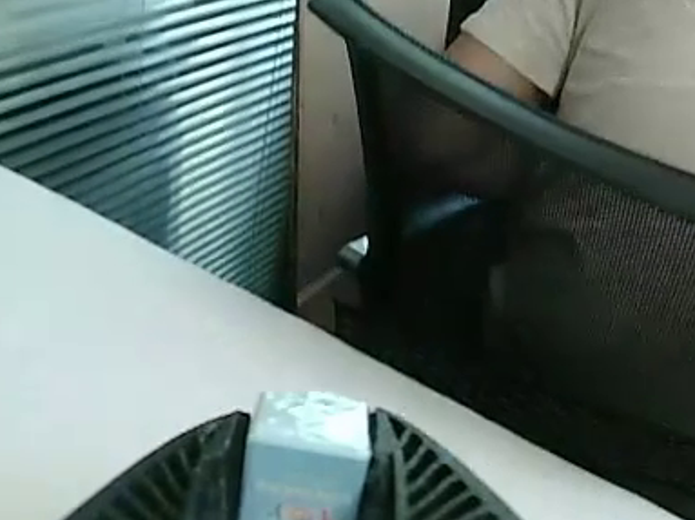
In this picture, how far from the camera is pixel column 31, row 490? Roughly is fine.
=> 43 cm.
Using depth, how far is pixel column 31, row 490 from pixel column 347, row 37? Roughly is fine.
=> 35 cm.
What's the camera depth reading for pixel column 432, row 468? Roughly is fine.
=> 12 cm.
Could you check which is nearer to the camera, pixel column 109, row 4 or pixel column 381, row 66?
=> Pixel column 381, row 66.
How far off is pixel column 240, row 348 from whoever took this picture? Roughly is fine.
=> 55 cm.
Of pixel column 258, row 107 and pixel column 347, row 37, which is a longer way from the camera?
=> Pixel column 258, row 107.
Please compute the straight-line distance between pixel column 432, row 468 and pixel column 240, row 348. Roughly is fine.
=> 44 cm.
